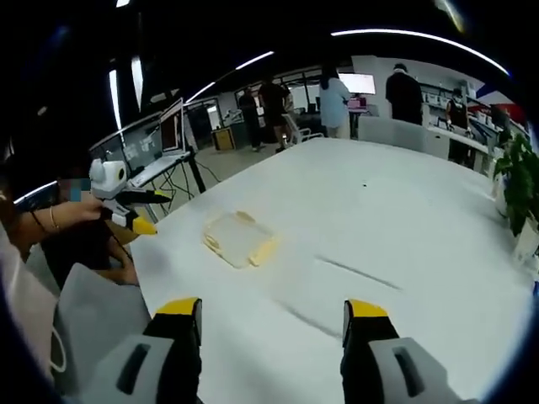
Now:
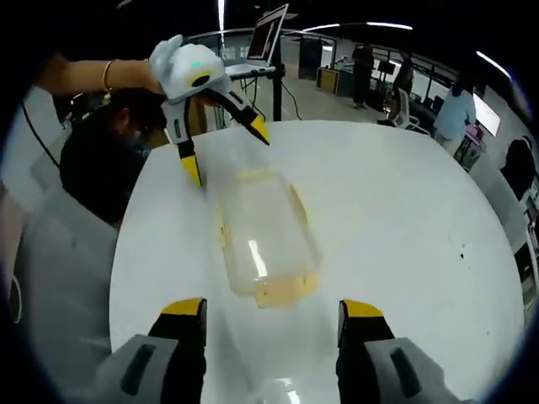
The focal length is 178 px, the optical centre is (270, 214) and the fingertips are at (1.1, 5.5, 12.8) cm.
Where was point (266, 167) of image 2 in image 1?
[219, 214]
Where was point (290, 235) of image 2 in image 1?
[250, 232]
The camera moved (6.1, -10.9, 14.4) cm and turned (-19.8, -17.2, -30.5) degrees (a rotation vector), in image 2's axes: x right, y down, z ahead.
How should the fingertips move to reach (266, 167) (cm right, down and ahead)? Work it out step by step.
In image 1: (219, 214)
Lens distortion: too large to triangulate
Depth ≈ 30.6 cm
Right of the camera ≈ -0.7 cm
Down from the camera ≈ -8.4 cm
From the fingertips = (right, down, depth) - fingertips = (-0.7, -8.4, 30.6) - (1.1, 5.5, 12.8) = (-1.8, -13.9, 17.8) cm
Would closing now pinch that exact spot? no
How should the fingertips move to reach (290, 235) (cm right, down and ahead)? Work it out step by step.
In image 1: (250, 232)
Lens distortion: small
Corrected for the turn = (250, 232) rotated by (19.8, 17.2, 30.5) degrees = (312, 173)
Shift in y = 173 - 235 = -62 px
Pixels from centre = 173 - 214 = -41 px
Depth = (focal length × move down - pixels from centre × move ahead) / shift = (178 × (-10.9) - (-41) × 14.4) / (-62) = (-1940.2 - (-590.4)) / (-62) = -1349.8 / (-62) = 21.8 cm
Right of the camera = (x - centre x) × depth / focal length = (290 - 270) × 21.8 / 178 = 2.4 cm
Down from the camera = (y - centre y) × depth / focal length = (235 - 214) × 21.8 / 178 = 2.6 cm
From the fingertips = (right, down, depth) - fingertips = (2.4, 2.6, 21.8) - (1.1, 5.5, 12.8) = (1.3, -2.9, 9.0) cm
Would closing now pinch that exact spot? no
